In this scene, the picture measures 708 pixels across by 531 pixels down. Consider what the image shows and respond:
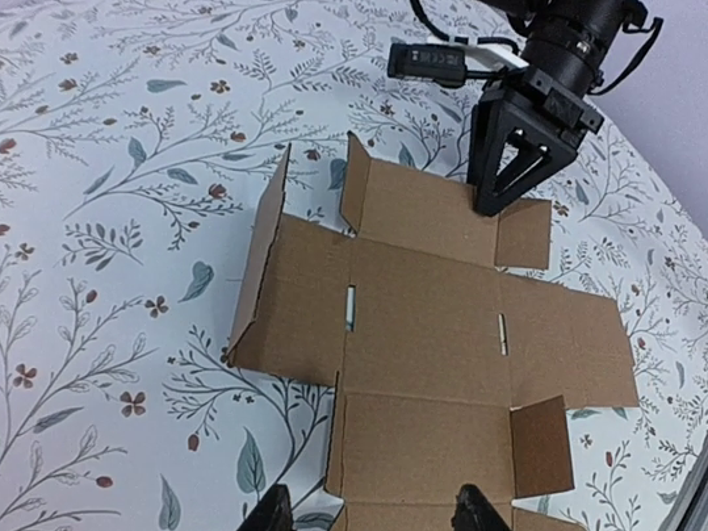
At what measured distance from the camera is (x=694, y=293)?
39.4 centimetres

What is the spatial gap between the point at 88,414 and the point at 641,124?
716mm

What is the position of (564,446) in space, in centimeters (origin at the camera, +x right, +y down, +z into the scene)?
(11.4, 9.9, 21.2)

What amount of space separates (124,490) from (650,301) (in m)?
0.436

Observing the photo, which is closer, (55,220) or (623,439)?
(55,220)

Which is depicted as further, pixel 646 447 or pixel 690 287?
pixel 690 287

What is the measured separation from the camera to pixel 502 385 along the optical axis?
0.863ft

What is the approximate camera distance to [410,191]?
0.302 meters

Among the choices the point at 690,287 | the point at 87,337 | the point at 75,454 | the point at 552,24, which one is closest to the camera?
the point at 75,454

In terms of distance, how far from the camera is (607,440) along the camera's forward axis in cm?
26.4

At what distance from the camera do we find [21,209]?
8.94 inches

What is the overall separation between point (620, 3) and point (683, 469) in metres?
0.369

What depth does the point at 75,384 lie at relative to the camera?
191mm

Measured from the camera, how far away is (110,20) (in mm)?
342

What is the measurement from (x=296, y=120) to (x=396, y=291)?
157 millimetres

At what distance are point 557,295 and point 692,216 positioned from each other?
40.3 cm

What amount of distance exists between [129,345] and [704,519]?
17.51 inches

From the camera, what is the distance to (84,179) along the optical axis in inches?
9.90

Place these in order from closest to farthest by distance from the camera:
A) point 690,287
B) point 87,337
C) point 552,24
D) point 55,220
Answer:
point 87,337 → point 55,220 → point 552,24 → point 690,287

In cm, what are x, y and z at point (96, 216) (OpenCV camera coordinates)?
(-15.7, -3.1, 24.2)

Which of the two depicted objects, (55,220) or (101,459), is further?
(55,220)

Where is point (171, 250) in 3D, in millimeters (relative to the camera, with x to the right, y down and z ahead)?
(-106, -9, 246)

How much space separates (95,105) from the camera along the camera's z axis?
284 millimetres
